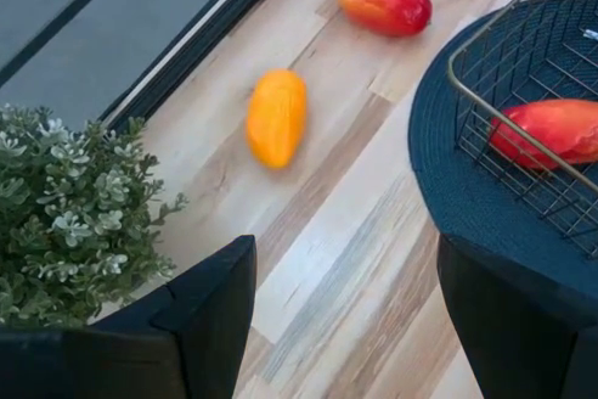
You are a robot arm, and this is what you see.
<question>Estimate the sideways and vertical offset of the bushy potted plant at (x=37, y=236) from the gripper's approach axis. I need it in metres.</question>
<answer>0.169 m to the left; 0.051 m down</answer>
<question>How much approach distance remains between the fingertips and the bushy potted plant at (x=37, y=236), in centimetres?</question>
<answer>approximately 10.5 cm</answer>
